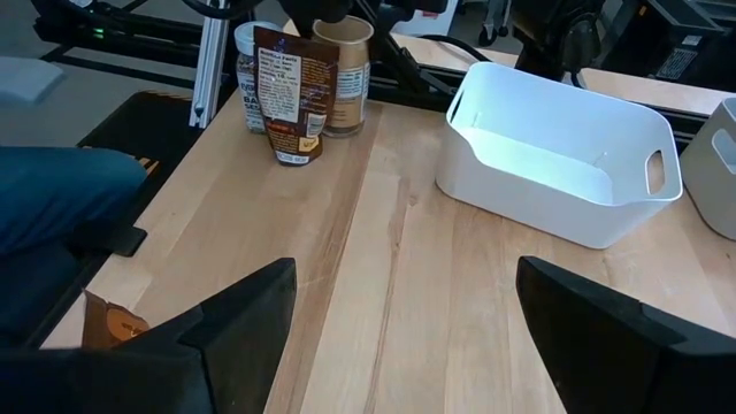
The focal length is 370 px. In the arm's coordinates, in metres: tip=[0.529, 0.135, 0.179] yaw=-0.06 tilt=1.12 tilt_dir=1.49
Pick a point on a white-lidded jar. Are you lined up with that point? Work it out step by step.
White-lidded jar: at (244, 32)
Going straight down, the gripper lands: below the image
Error right in the image ≈ -0.122 m
Error up in the image ≈ 0.280 m
Image right, in the arm's axes = (cos(yaw), sin(yaw)) = (cos(-0.06), sin(-0.06)) = (0.998, -0.060)
Image up, in the arm's axes = (-sin(yaw), cos(yaw)) = (0.060, 0.998)
Move = error right × image right + error up × image up = -0.122 × (0.998, -0.060) + 0.280 × (0.060, 0.998) = (-0.105, 0.287) m
New position = tip + move = (0.529, 0.135) + (-0.105, 0.287) = (0.424, 0.422) m
Length of the move = √((-0.105)² + 0.287²) = 0.306 m
Lined up (within 0.02 m)? 0.306 ≥ 0.02, so no
